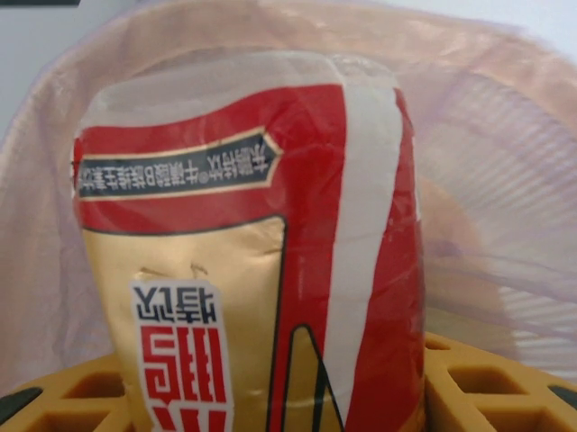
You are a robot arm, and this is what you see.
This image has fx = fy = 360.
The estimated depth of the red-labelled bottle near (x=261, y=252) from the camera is 0.05 metres.
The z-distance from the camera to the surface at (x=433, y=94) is 0.18 metres.
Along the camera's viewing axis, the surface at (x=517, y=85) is 0.17 metres out.
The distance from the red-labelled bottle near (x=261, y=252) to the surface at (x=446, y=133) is 0.19 metres.
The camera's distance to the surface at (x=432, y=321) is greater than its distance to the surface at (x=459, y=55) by 0.11 metres.
